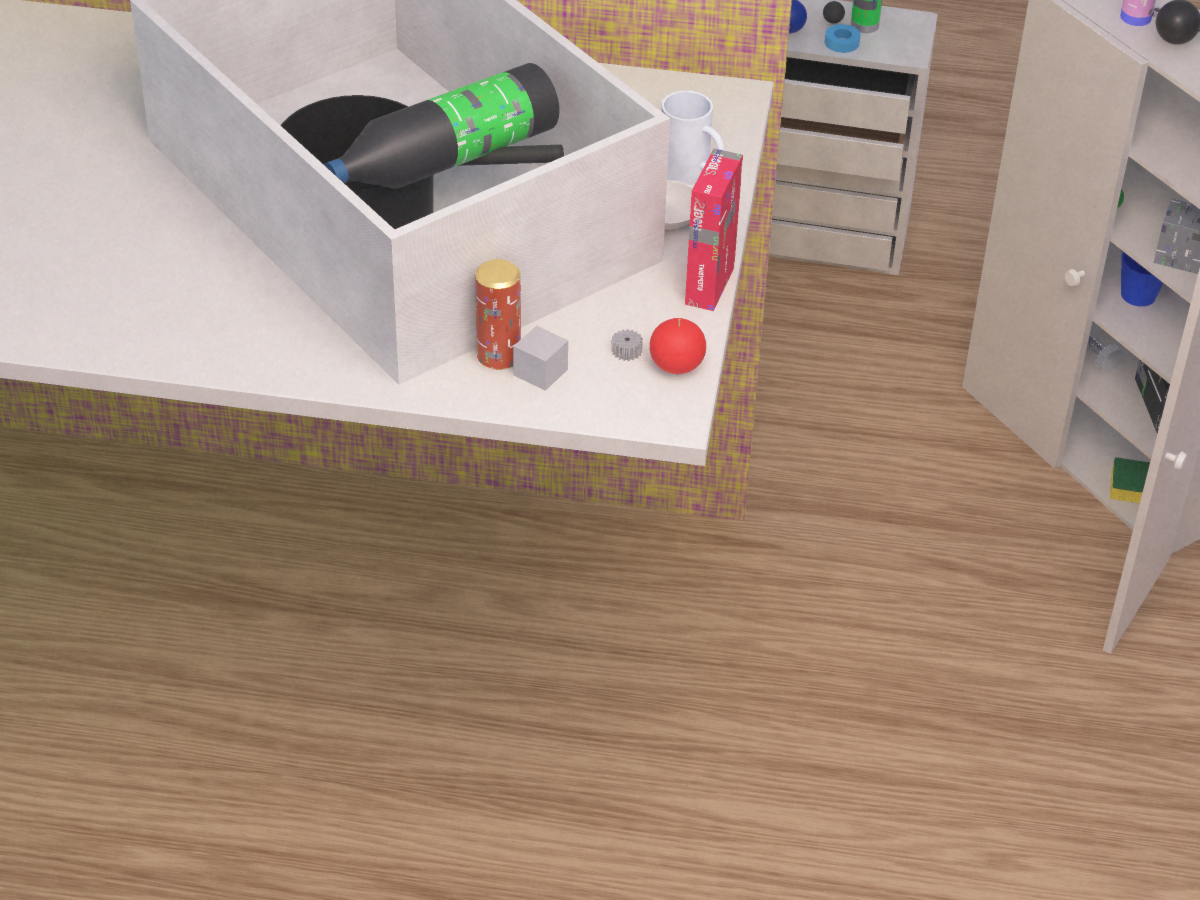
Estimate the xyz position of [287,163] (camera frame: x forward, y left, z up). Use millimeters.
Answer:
(2778, 371, 340)

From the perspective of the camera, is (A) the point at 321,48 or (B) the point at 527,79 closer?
(B) the point at 527,79

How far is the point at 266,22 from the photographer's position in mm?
3112

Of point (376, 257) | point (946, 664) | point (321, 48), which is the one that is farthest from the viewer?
point (946, 664)

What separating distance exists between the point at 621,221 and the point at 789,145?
1.379 m

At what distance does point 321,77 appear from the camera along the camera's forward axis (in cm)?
322.9

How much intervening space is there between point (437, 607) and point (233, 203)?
1.029m

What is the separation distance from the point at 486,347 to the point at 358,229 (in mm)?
214

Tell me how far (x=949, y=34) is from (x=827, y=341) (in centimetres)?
107.2

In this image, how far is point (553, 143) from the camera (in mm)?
3037

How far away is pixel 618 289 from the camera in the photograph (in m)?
2.917

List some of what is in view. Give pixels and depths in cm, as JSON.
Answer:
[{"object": "bottle", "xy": [451, 129], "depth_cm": 283.6}, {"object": "gear", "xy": [627, 345], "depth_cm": 281.1}]

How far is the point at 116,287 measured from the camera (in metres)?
2.900

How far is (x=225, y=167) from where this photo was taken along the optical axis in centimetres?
294.1

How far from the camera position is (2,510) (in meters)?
3.942

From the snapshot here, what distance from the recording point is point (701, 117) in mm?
3012

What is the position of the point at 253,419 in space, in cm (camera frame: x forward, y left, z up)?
(398.1, 59.0, 5.2)
